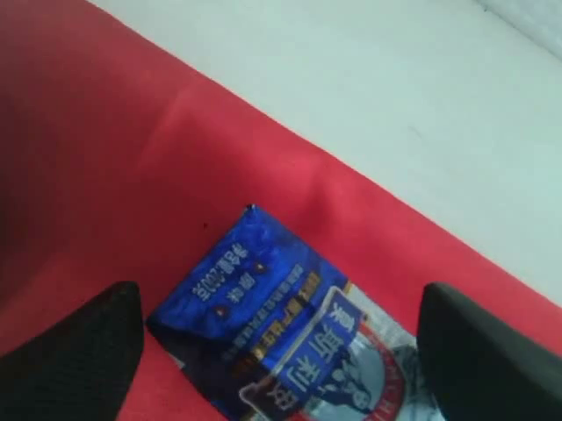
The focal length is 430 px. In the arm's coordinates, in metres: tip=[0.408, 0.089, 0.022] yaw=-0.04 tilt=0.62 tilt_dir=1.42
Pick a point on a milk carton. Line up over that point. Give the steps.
Milk carton: pixel (281, 324)
Going straight down, the gripper lands at: (284, 314)
Gap right in the image ≈ -0.001 m
Gap up in the image ≈ -0.003 m
Image right, in the arm's axes = (cos(yaw), sin(yaw)) = (cos(-0.04), sin(-0.04)) = (0.999, -0.040)
Image up, in the arm's axes = (-sin(yaw), cos(yaw)) = (0.040, 0.999)
Move = gap right × image right + gap up × image up = -0.001 × (0.999, -0.040) + (-0.003) × (0.040, 0.999) = (-0.001, -0.003) m
Target = tip + move = (0.408, 0.089) + (-0.001, -0.003) = (0.407, 0.086) m
Length of the move = √((-0.001)² + (-0.003)²) = 0.003 m
Lined up to begin with (within 0.02 m)? 0.003 < 0.02, so yes
